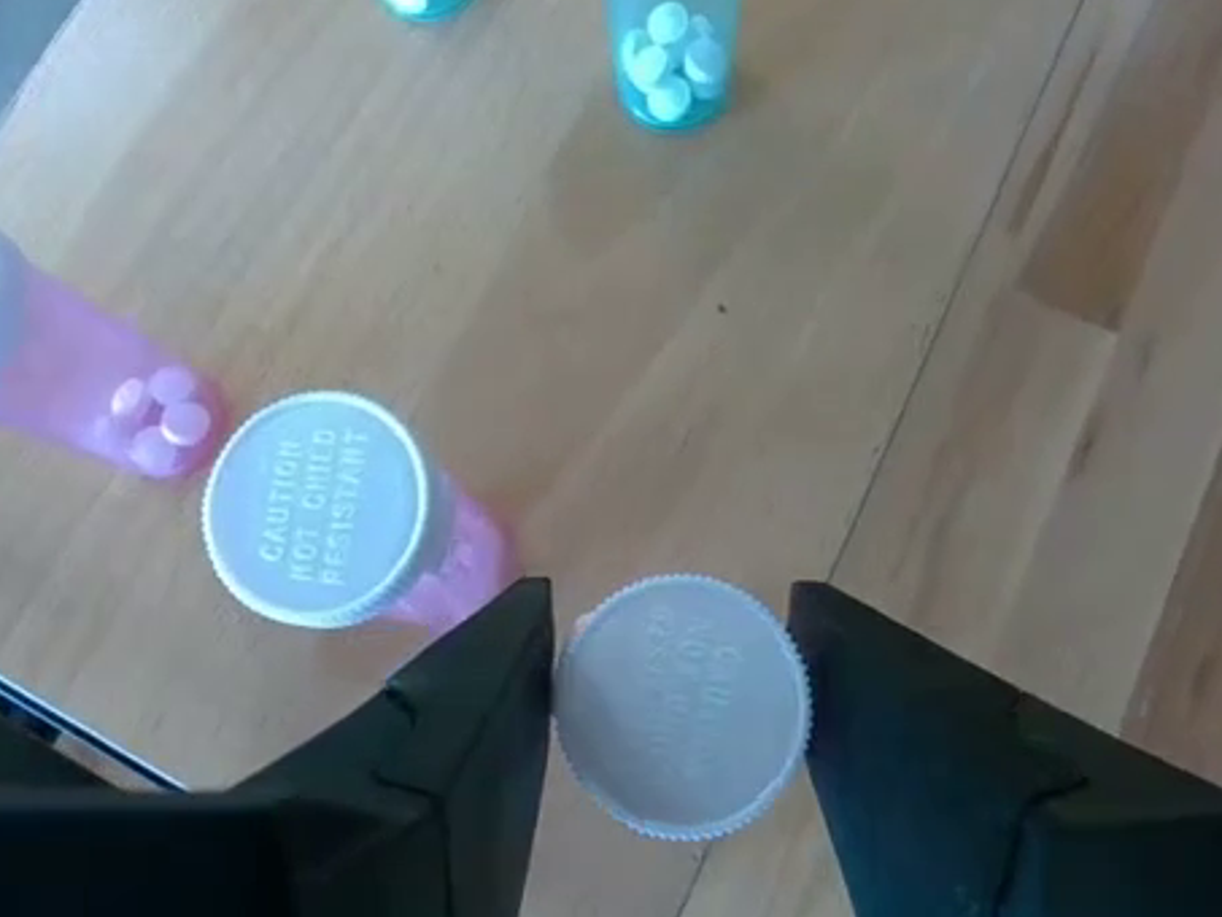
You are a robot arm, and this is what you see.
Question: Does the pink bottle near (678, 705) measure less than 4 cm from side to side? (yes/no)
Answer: Yes

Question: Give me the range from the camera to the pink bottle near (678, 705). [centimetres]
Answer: Maybe 9.0 cm.

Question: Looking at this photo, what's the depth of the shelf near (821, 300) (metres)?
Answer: Close to 0.163 m.

